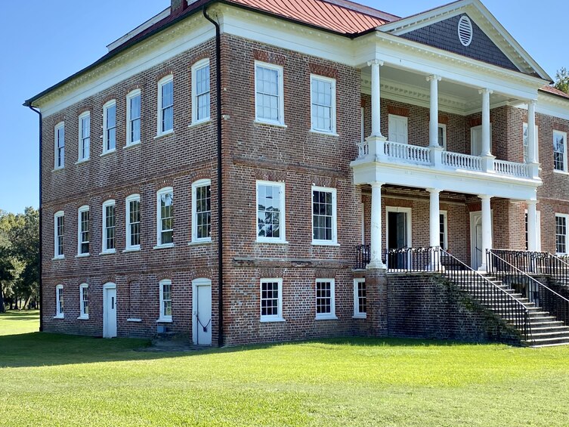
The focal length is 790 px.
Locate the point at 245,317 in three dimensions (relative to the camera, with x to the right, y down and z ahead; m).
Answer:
(-1.02, 2.78, 21.15)

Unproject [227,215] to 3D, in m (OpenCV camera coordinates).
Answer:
(-1.52, 0.04, 21.19)

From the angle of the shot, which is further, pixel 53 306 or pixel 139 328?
pixel 53 306

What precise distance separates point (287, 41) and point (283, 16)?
2.78ft

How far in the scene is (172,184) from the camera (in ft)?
78.2

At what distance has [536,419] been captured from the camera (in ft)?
28.5

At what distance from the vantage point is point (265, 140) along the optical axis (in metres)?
22.1

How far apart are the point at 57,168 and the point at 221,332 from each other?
13.7 metres

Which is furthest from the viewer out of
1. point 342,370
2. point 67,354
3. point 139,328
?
point 139,328

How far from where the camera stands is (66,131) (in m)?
30.5

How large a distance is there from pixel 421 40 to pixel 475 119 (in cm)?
638

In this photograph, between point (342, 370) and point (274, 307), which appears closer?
point (342, 370)

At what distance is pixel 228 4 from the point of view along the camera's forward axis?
2096cm

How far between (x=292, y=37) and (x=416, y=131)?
6847 millimetres

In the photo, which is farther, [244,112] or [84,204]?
[84,204]

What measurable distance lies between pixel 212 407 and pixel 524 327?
11.5 m

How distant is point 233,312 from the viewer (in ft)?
68.6

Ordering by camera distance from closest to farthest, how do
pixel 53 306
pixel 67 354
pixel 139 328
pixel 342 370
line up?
pixel 342 370 → pixel 67 354 → pixel 139 328 → pixel 53 306

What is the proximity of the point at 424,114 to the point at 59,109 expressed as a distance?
46.4 feet

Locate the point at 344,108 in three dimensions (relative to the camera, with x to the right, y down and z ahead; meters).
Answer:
(1.82, -3.21, 23.92)

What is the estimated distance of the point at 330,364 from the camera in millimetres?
15221

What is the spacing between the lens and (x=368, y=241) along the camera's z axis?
25274 millimetres

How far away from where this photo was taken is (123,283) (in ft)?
86.3
